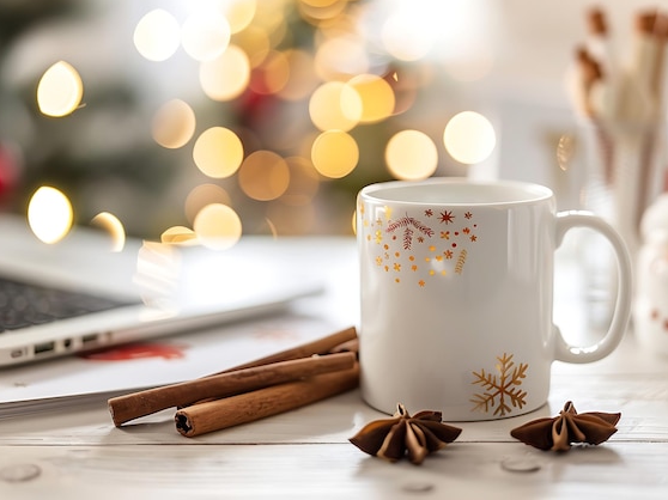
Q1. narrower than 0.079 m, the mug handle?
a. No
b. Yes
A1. b

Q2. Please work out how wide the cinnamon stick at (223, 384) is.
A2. 0.008 m

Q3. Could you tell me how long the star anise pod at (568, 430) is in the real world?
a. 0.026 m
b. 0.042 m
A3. b

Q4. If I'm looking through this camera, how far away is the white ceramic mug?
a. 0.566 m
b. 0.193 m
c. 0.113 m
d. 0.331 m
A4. a

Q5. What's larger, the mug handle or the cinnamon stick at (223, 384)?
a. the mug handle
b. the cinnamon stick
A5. b

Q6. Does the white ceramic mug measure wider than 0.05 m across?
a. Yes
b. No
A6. a

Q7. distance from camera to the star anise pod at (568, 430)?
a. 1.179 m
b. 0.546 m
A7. b

